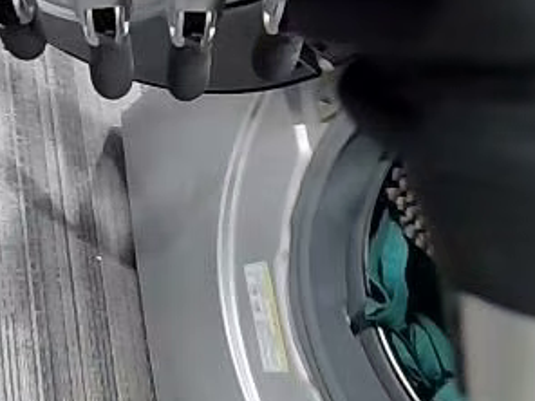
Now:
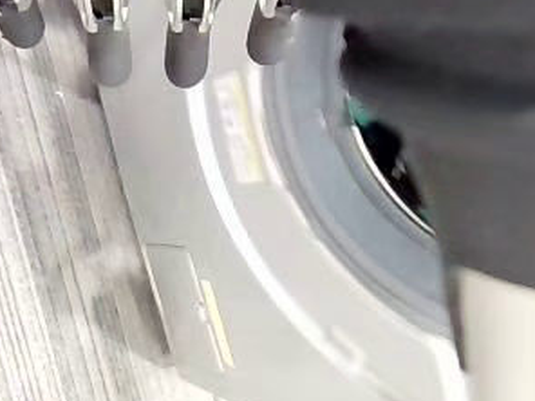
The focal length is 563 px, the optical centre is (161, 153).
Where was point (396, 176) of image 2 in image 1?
[422, 382]
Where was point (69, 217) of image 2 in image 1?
[93, 383]
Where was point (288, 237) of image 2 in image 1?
out of view
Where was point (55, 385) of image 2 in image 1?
out of view
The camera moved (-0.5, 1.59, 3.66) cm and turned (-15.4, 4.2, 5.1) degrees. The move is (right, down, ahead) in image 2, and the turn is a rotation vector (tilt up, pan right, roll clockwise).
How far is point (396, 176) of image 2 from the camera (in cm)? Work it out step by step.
In image 1: (422, 382)
Lens distortion: small
With the camera's turn undone = (422, 382) rotated by (15.4, -4.2, -5.1) degrees = (370, 196)
Shift in x = 370 - 396 = -26 px
Pixels from centre = 370 - 161 = 209 px
Depth = (focal length * move right - pixels from centre * move ahead) / shift = (563 * (-0.5) - 209 * 3.66) / (-26) = (-281.5 - 764.94) / (-26) = -1046.44 / (-26) = 40.2 cm
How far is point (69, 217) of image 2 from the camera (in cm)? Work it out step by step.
In image 1: (93, 383)
Lens distortion: small
With the camera's turn undone = (93, 383) rotated by (15.4, -4.2, -5.1) degrees = (70, 228)
Shift in y = 228 - 217 = 11 px
Pixels from centre = 228 - 153 = 75 px
Depth = (focal length * move down - pixels from centre * move ahead) / shift = (563 * 1.59 - 75 * 3.66) / 11 = (895.17 - 274.5) / 11 = 620.67 / 11 = 56.4 cm
